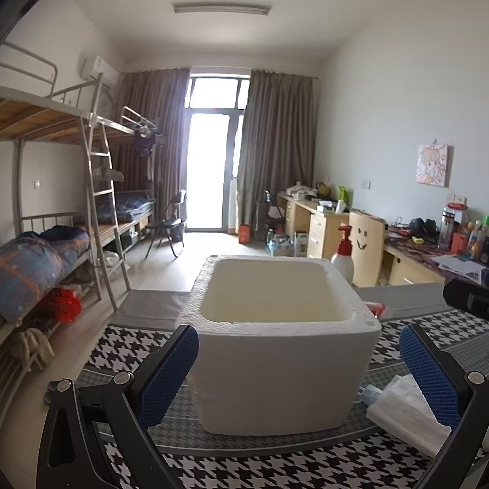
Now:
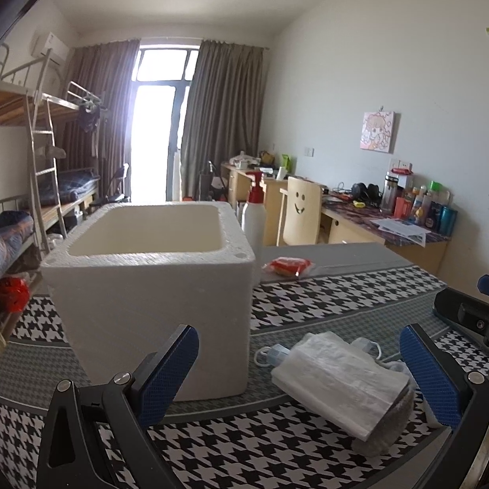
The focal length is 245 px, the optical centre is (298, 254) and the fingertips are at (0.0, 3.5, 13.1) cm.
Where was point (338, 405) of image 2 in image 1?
[421, 433]
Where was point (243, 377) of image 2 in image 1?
[345, 414]
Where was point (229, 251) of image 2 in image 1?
[359, 319]
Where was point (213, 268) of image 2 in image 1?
[351, 336]
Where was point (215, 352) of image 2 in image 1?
[330, 396]
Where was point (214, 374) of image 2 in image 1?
[320, 412]
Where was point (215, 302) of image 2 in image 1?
[346, 361]
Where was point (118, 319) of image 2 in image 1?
[255, 377]
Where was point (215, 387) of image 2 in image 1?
[318, 422]
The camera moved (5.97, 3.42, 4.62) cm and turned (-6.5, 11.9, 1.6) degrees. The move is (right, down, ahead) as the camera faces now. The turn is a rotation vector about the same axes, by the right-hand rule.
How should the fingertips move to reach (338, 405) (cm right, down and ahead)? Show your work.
Same point in image 1: (421, 433)
Lens distortion: too large to triangulate
Estimated depth ≈ 18.2 cm
Right of the camera ≈ 3.5 cm
Down from the camera ≈ 13.1 cm
Offset = (right, down, depth) - fingertips = (3.5, 13.1, 18.2) - (0.0, 3.5, 13.1) = (3.5, 9.6, 5.1) cm
Between the fingers? no
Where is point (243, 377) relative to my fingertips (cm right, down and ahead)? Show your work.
Same point in image 1: (345, 414)
Lens distortion: too large to triangulate
Estimated depth ≈ 20.7 cm
Right of the camera ≈ -5.2 cm
Down from the camera ≈ 11.7 cm
Offset = (right, down, depth) - fingertips = (-5.2, 11.7, 20.7) - (0.0, 3.5, 13.1) = (-5.2, 8.2, 7.6) cm
Between the fingers? no
